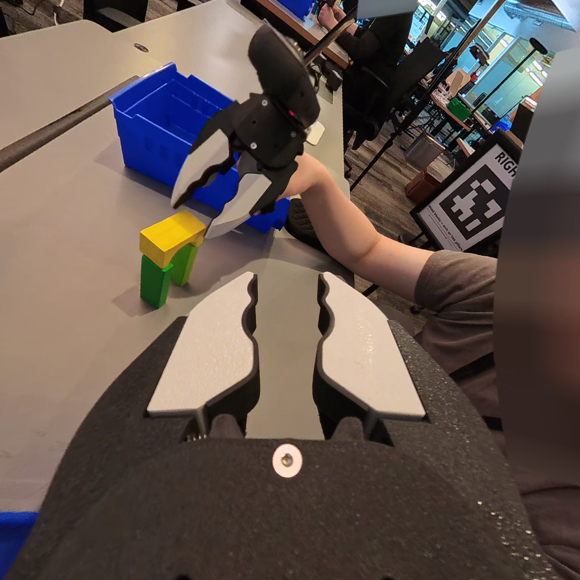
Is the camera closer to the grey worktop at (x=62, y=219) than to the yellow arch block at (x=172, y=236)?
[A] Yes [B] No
[B] No
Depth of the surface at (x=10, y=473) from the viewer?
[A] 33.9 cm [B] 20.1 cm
[B] 20.1 cm
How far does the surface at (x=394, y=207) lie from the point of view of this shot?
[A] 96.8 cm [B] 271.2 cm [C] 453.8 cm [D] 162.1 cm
[B] 271.2 cm
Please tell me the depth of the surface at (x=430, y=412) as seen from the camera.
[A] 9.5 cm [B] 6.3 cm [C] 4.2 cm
[B] 6.3 cm
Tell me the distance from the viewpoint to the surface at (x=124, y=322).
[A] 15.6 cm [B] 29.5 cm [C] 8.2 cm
[B] 29.5 cm
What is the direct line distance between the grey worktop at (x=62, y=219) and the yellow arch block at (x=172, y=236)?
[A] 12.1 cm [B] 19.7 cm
[B] 19.7 cm
